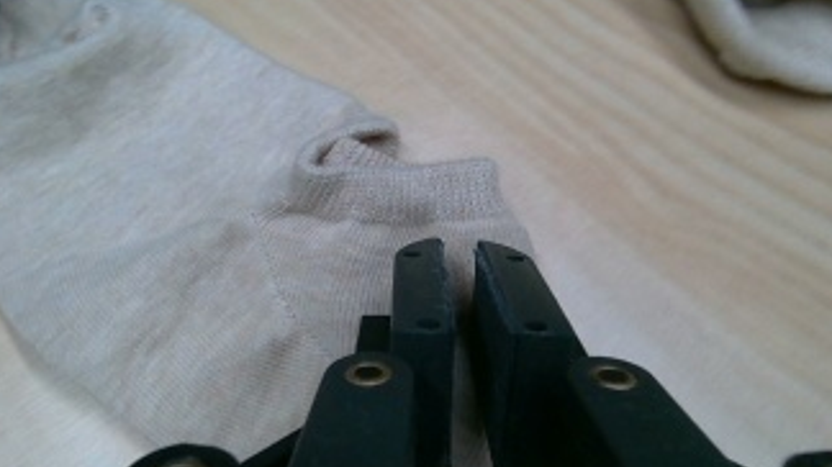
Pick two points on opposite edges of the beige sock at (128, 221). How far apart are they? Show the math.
Real span ≈ 7.9 cm
Edges: (10, 325), (296, 75)
Span in the image = sqrt((296 - 10)^2 + (325 - 75)^2) = 380 px
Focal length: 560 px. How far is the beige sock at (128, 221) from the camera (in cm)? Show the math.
Distance from the camera = focal length * real span / span in the image = 560 * 7.9 / 380 = 11.6 cm
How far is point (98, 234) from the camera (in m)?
0.104
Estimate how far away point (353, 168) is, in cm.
11.0
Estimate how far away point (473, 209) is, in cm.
11.1
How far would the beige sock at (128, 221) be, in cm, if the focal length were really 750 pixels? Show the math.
Distance from the camera = focal length * real span / span in the image = 750 * 7.9 / 380 = 15.6 cm
